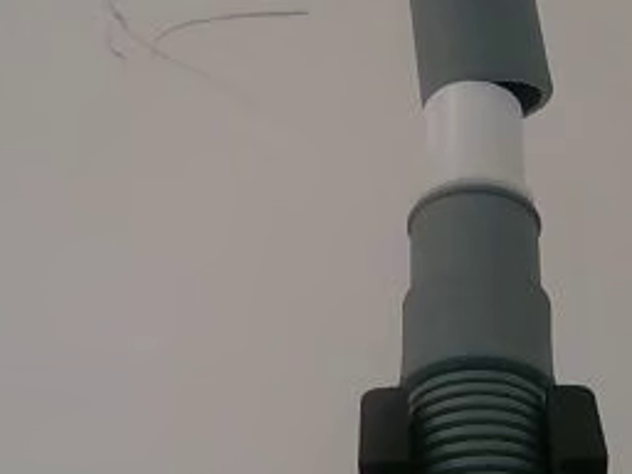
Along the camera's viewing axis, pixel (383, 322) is 0.507m out.
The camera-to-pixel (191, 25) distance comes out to 0.596m.
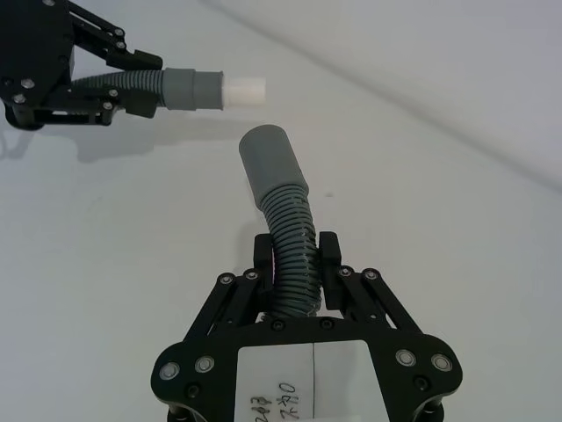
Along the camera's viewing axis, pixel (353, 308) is 0.141m out.
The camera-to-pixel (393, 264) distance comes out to 0.209m.
